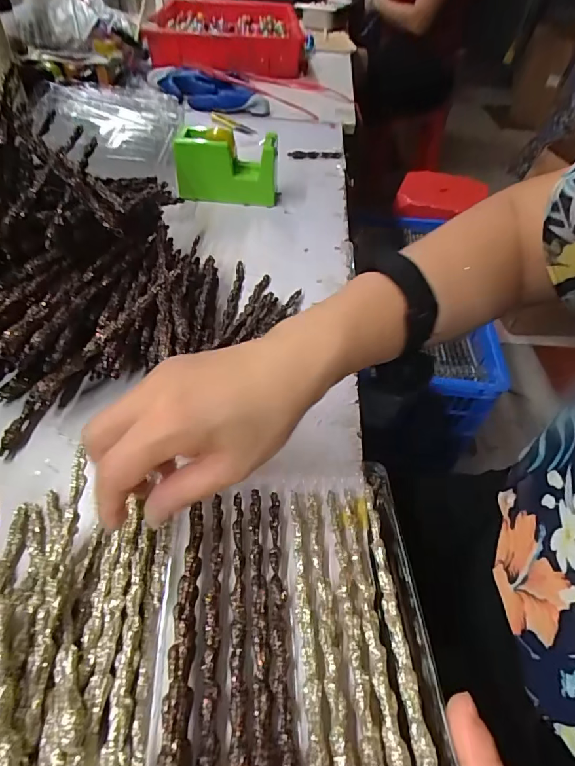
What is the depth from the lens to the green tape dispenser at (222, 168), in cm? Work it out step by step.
Edges: (174, 163), (277, 163)
Real size across the line of sight ≈ 13.7 cm
Apparent size = 277 − 174 = 103 px
Focal length ≈ 440 px
Depth = focal length × real size / apparent size = 440 × 13.7 / 103 = 58.5 cm
